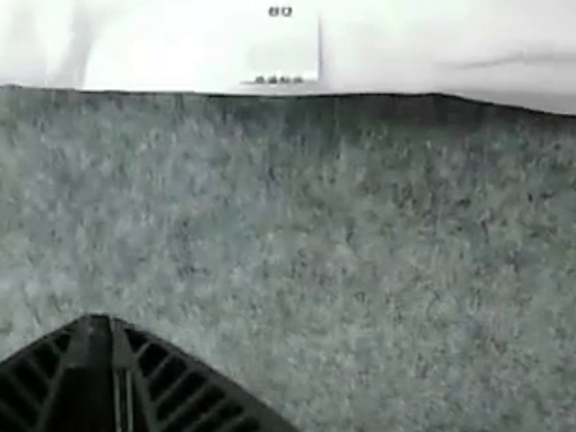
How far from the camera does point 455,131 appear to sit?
0.603ft

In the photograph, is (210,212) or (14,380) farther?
(210,212)

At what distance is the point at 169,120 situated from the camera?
0.175m

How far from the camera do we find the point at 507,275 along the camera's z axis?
193 millimetres

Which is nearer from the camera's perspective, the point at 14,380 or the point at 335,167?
the point at 14,380

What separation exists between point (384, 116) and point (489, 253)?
3.7 cm

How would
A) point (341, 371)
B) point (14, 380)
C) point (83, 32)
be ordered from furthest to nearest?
point (341, 371)
point (83, 32)
point (14, 380)

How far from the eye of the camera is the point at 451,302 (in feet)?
0.633

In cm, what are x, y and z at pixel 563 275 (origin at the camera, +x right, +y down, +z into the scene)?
(5.8, 1.3, 19.4)

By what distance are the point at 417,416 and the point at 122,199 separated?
0.270ft

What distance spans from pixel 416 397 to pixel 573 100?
7.1 cm

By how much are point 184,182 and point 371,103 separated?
1.65 inches

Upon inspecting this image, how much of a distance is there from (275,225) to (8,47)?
67mm

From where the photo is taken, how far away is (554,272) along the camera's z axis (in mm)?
194

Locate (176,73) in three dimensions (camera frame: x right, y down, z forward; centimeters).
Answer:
(-2.2, -2.8, 16.5)

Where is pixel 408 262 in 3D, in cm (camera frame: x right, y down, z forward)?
(2.5, 1.0, 19.0)

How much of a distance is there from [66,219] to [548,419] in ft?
0.379

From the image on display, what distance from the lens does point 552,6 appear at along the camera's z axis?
17.1 centimetres

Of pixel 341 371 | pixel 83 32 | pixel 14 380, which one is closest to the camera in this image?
pixel 14 380

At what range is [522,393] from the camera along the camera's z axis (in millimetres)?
200

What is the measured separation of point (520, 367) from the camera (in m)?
0.199

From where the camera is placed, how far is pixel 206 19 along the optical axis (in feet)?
0.538

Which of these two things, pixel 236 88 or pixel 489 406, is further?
pixel 489 406
